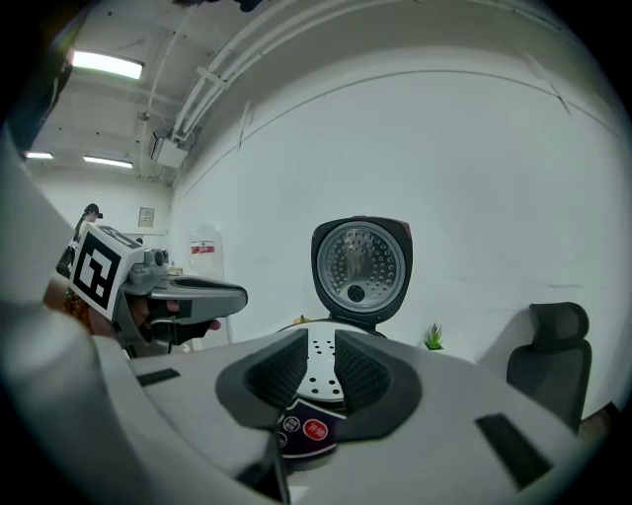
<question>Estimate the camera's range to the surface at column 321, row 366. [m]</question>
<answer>Its depth is about 0.261 metres.</answer>
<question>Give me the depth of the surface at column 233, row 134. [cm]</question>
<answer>127.8 centimetres from the camera.</answer>
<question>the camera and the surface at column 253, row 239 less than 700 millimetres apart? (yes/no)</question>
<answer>no</answer>
